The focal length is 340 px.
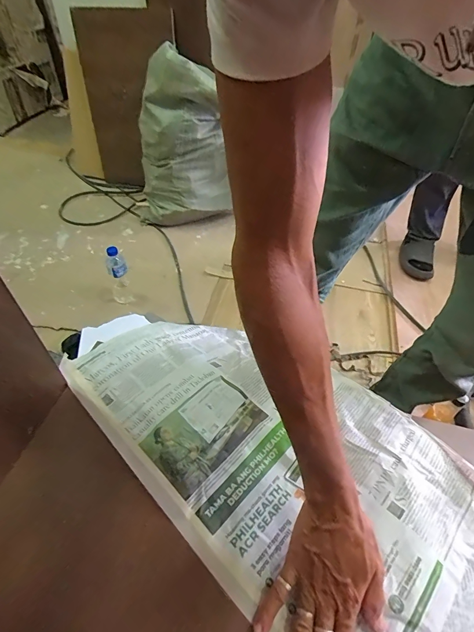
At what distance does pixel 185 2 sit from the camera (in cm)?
128.2

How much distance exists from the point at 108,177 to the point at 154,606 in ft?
5.323

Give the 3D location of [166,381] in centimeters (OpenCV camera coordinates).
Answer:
(-10.6, 9.8, 50.7)

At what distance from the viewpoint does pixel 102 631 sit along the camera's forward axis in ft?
1.069

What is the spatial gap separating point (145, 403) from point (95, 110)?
152.0 centimetres

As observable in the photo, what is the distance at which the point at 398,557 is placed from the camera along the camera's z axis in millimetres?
379

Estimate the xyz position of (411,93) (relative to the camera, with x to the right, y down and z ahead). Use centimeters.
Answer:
(21.7, -27.6, 41.8)

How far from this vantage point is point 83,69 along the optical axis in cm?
143.1

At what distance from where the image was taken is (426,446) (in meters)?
0.465

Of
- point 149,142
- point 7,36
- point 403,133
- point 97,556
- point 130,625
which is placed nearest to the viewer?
point 130,625

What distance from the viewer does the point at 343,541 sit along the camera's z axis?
336 mm

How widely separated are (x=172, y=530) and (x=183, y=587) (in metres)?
0.055

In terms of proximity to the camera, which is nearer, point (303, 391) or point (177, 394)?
point (303, 391)

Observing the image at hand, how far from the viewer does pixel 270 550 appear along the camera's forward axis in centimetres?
38.2

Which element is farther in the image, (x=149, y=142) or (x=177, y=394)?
(x=149, y=142)

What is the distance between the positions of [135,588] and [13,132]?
2.004 meters

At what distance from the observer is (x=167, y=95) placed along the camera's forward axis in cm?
113.3

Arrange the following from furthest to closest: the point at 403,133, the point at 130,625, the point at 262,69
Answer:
the point at 403,133 → the point at 130,625 → the point at 262,69

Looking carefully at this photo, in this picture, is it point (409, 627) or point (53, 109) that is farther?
point (53, 109)

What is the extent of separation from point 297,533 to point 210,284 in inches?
38.01

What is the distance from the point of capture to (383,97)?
439mm

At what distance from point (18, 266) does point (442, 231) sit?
157.7 cm

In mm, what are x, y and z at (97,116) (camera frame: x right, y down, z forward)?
(-626, -891, 1505)
